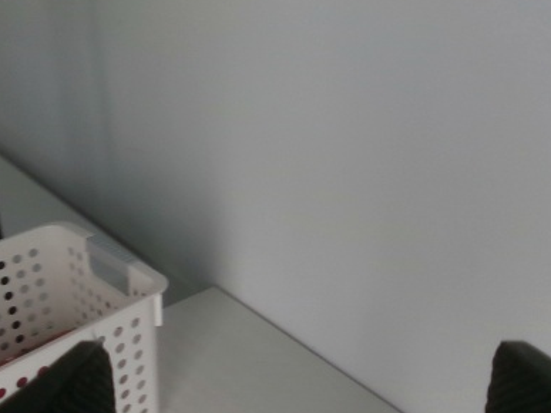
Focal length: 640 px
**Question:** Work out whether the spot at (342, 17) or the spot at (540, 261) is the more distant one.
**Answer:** The spot at (342, 17).

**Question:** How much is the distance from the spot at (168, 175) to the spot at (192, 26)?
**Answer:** 19.3 cm.

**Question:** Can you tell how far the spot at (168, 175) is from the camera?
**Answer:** 75.6 cm.

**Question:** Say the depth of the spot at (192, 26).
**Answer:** 63.2 cm.

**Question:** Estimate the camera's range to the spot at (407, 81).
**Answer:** 45.9 cm.

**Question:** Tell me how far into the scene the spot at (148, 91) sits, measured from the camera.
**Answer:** 73.2 cm.

